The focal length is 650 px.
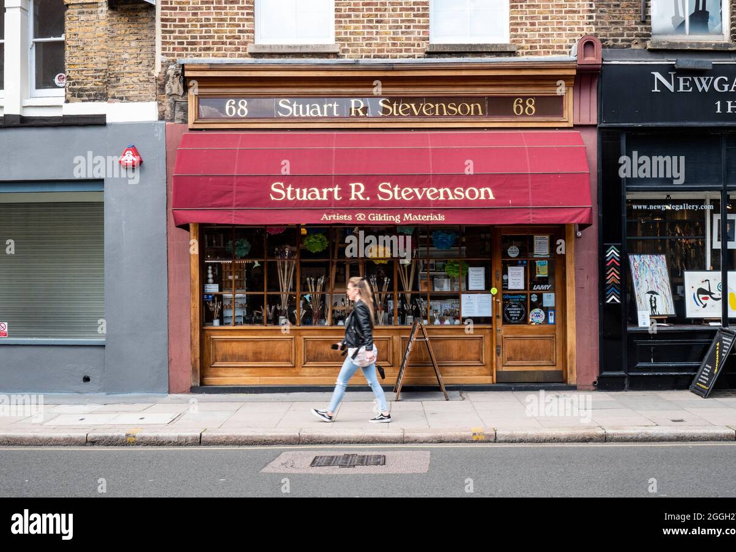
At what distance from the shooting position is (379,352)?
35.1 ft

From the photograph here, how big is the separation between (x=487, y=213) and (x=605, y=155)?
2.43 m

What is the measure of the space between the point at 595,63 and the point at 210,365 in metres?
7.94

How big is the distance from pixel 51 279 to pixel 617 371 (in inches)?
378

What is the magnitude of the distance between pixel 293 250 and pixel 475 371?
3626 millimetres

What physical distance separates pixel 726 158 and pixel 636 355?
11.8ft

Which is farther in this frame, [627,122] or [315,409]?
[627,122]

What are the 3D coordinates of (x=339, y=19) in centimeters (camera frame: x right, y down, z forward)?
(-46, -424, 1066)

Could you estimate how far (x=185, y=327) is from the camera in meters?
10.6

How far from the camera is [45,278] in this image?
1110 centimetres

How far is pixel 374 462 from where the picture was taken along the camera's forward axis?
6945 millimetres

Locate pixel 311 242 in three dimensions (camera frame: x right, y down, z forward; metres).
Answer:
(-0.95, -0.57, 10.78)

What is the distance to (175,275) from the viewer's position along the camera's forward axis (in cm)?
1061

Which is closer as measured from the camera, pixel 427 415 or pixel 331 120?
pixel 427 415

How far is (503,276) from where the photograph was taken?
10.7m

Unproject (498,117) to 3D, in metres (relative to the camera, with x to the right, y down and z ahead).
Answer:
(2.14, -2.59, 10.55)

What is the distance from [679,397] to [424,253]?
458cm

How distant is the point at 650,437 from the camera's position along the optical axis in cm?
777

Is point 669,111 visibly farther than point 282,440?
Yes

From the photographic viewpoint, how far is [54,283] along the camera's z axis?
36.4 feet

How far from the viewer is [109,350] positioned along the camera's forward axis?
1066 cm
